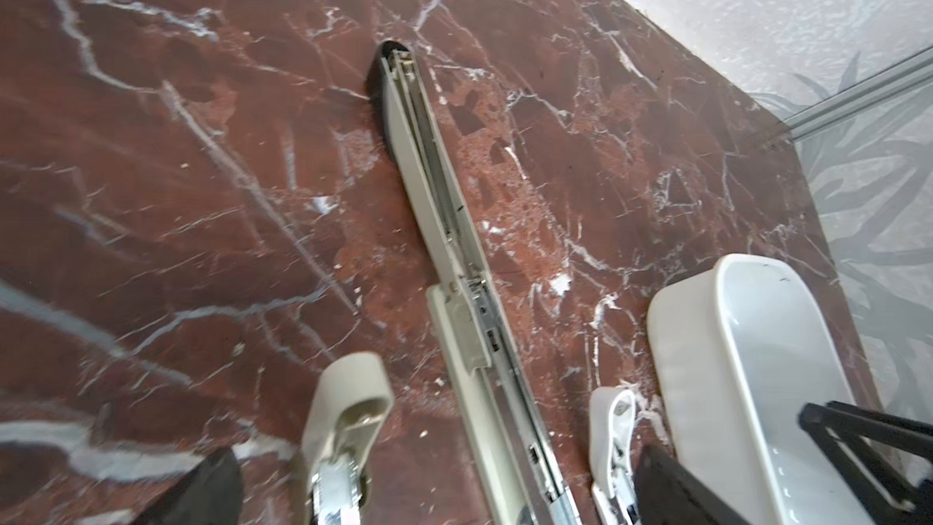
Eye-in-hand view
**If something struck the small white stapler near column 618, row 474 on its right as seen in the photo, would the small white stapler near column 618, row 474 move toward the edge or the middle of the frame?**
the middle

**Reading the image from its top edge downward, does the small white stapler near column 618, row 474 come after the long beige stapler near column 485, row 350?**
yes

